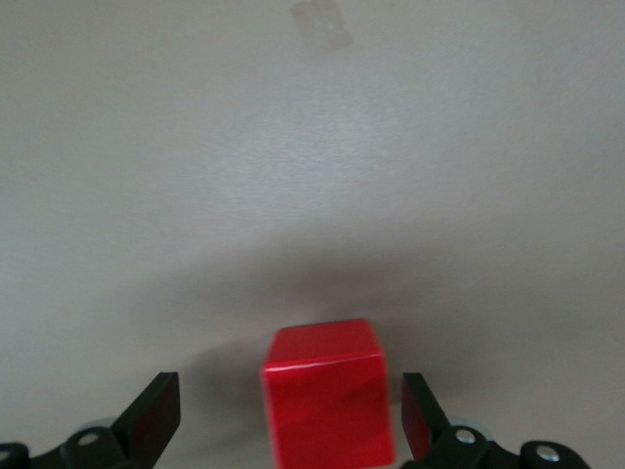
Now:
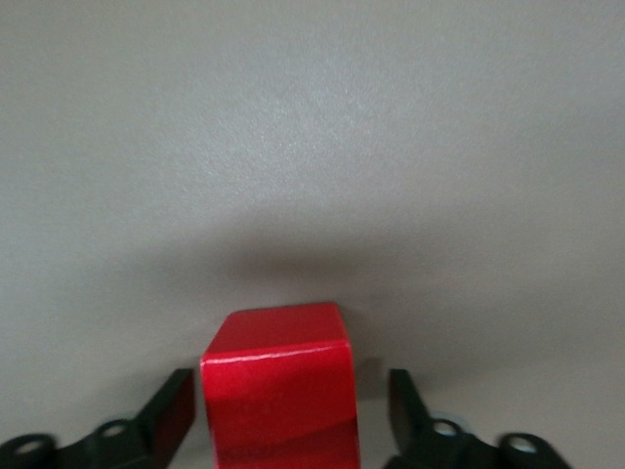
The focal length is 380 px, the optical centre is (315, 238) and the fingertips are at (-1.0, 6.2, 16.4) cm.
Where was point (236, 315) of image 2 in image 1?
[285, 329]
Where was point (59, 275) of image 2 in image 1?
[122, 294]
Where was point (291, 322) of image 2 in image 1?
[333, 335]
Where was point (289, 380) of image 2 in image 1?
[333, 383]
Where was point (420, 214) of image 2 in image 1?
[436, 228]
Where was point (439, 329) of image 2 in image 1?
[460, 337]
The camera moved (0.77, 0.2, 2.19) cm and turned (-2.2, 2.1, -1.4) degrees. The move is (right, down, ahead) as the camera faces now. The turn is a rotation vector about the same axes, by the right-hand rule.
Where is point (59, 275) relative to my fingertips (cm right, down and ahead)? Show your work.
In image 1: (122, 294)
Lens distortion: small
With the camera's turn undone = (122, 294) rotated by (2.2, -2.1, 1.4) degrees = (104, 275)
Disparity in x = 104 - 59 = 45 px
Pixels from centre = 104 - 315 = -211 px
Depth = (focal length · move right - pixels from centre · move ahead) / disparity = (380 · 0.77 - (-211) · 2.19) / 45 = (292.6 - (-462.09)) / 45 = 754.69 / 45 = 16.8 cm
Right of the camera ≈ -11.5 cm
Down from the camera ≈ 1.6 cm
From the fingertips = (right, down, depth) - fingertips = (-11.5, 1.6, 16.8) - (-1.0, 6.2, 16.4) = (-10.5, -4.6, 0.4) cm
If I closed now, would that point be between the fingertips? no
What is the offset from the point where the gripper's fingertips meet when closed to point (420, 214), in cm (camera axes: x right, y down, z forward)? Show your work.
In image 1: (436, 228)
Lens distortion: small
With the camera's turn undone = (436, 228) rotated by (2.2, -2.1, 1.4) degrees = (421, 216)
Disparity in y = 216 - 214 = 2 px, too small to triangulate
Depth ≈ 16.8 cm
Right of the camera = (x - centre x) · depth / focal length = (420 - 315) · 16.8 / 380 = 4.6 cm
Down from the camera = (y - centre y) · depth / focal length = (214 - 238) · 16.8 / 380 = -1.1 cm
From the fingertips = (right, down, depth) - fingertips = (4.6, -1.1, 16.8) - (-1.0, 6.2, 16.4) = (5.6, -7.3, 0.4) cm
If I closed now, would that point be between the fingertips? no
